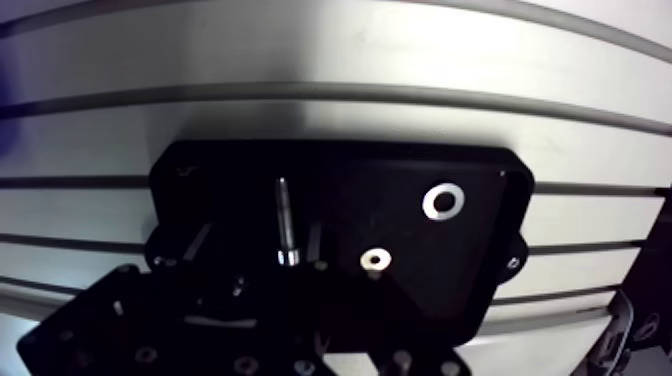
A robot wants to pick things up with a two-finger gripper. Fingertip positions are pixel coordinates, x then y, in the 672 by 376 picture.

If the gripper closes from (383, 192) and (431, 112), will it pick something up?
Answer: Yes

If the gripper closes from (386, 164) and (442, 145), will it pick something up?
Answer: No

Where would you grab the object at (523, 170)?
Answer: [[401, 185], [444, 124]]

